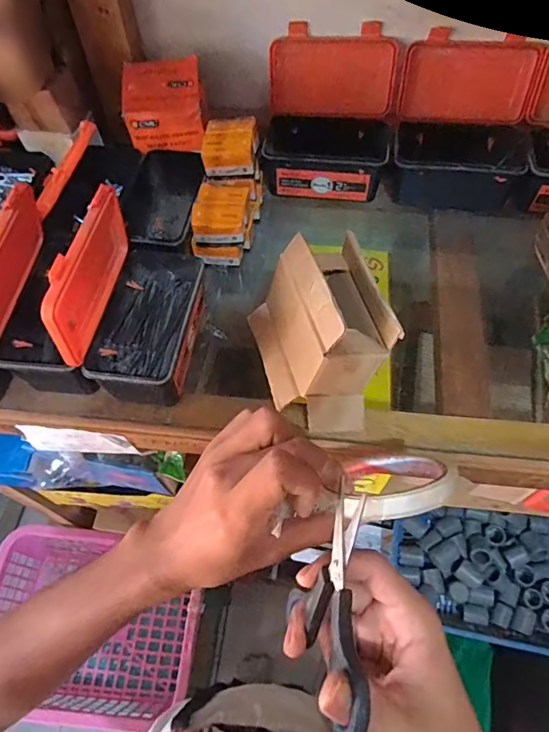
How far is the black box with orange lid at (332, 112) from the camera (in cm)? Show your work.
Opposite edges: (364, 21), (363, 202)
Physical span ≈ 20.8 cm
Span in the image = √((364 - 363)² + (202 - 21)²) = 181 px
Focal length ≈ 470 px
Distance = focal length · physical span / span in the image = 470 · 20.8 / 181 = 54.0 cm
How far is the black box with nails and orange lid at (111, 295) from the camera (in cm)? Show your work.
Opposite edges: (53, 261), (194, 348)
Physical span ≈ 14.3 cm
Span in the image = √((194 - 53)² + (348 - 261)²) = 166 px
Distance = focal length · physical span / span in the image = 470 · 14.3 / 166 = 40.5 cm
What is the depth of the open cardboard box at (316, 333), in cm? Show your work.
Opposite edges: (348, 232), (346, 434)
Physical span ≈ 17.7 cm
Span in the image = √((348 - 346)² + (434 - 232)²) = 202 px
Distance = focal length · physical span / span in the image = 470 · 17.7 / 202 = 41.2 cm
